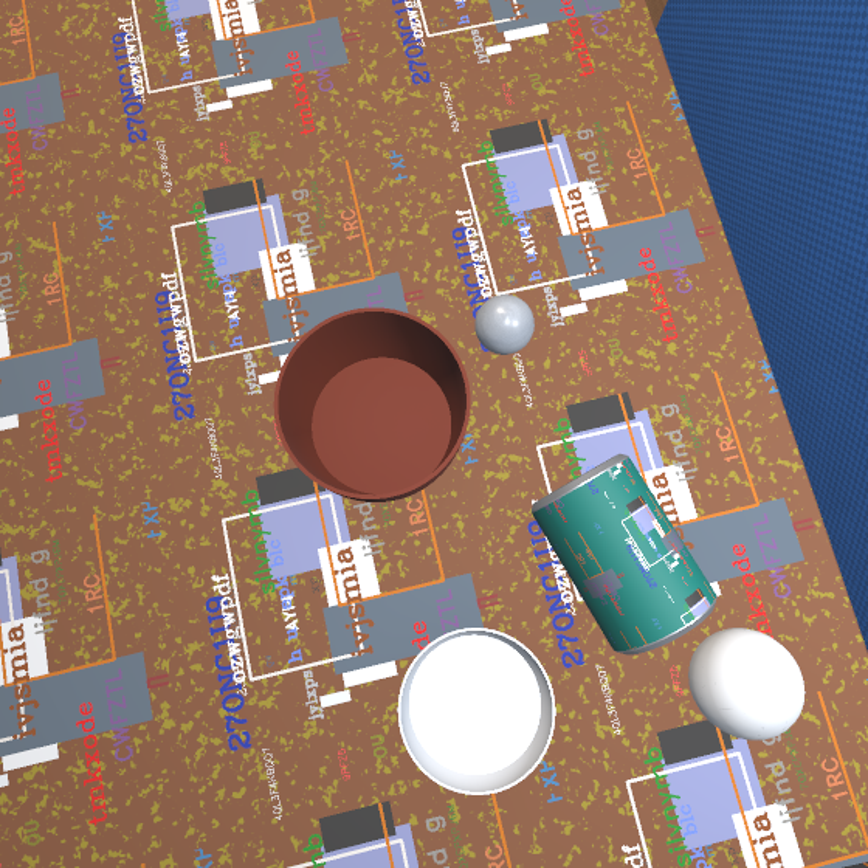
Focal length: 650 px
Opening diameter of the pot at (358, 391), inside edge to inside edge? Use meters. 0.12
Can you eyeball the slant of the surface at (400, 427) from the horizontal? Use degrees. 0
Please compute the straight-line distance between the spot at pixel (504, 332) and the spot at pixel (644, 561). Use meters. 0.18
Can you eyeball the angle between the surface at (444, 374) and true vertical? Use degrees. 8
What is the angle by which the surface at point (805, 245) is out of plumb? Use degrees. 0
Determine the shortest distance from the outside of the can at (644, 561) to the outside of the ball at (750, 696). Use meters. 0.02
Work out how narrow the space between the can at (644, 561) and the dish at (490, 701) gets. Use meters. 0.05
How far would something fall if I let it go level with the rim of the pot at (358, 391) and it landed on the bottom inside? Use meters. 0.07
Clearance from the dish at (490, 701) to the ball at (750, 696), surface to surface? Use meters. 0.09
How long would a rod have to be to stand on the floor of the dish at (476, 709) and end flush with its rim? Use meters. 0.02
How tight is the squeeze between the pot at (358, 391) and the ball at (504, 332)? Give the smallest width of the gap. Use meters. 0.03
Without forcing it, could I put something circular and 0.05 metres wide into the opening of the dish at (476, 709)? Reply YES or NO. YES
